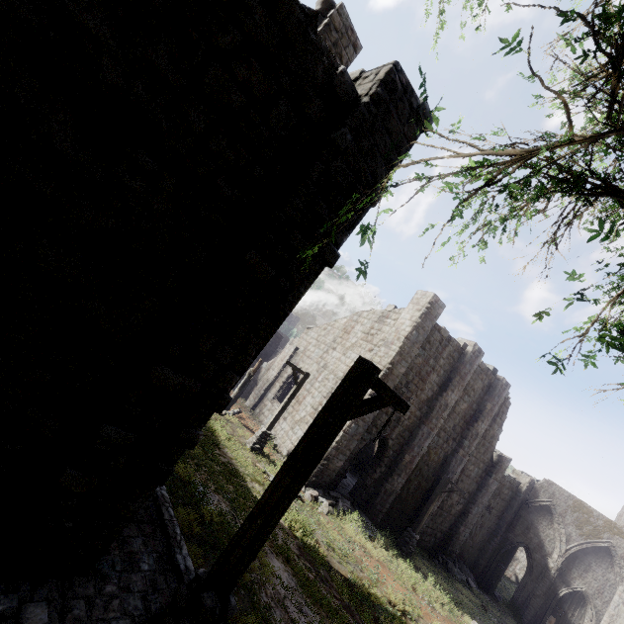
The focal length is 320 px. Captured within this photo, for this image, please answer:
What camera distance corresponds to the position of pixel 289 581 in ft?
27.6

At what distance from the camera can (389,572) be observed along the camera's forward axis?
13.3 metres

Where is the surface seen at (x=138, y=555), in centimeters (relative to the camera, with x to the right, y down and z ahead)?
(-293, 414, 534)

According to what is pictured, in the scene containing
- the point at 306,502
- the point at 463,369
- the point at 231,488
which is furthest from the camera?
the point at 463,369

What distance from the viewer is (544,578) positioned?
23661 millimetres

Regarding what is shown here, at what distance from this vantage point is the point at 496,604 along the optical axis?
22.7 metres

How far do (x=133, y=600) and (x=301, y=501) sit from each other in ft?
33.5

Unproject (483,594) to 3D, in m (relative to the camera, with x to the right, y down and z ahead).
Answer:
(12.18, 20.23, 22.54)

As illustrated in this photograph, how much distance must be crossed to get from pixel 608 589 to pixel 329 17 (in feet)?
123

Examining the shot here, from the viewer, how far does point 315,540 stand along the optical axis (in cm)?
1164

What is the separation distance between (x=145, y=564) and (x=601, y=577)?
1308 inches

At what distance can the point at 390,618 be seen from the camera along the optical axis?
33.0 feet

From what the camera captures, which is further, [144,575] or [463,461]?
[463,461]

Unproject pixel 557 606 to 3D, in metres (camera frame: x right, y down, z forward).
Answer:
(17.93, 21.64, 23.18)

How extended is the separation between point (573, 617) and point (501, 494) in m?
8.77

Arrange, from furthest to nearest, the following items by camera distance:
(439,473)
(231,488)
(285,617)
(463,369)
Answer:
(439,473), (463,369), (231,488), (285,617)

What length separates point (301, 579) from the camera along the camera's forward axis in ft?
29.0

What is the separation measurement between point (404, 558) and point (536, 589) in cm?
1631

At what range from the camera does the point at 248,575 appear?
7540 millimetres

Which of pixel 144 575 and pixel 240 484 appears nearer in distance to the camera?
pixel 144 575

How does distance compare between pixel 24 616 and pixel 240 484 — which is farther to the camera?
pixel 240 484

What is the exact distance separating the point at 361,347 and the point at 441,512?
13232mm

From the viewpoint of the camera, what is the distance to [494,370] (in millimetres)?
21551
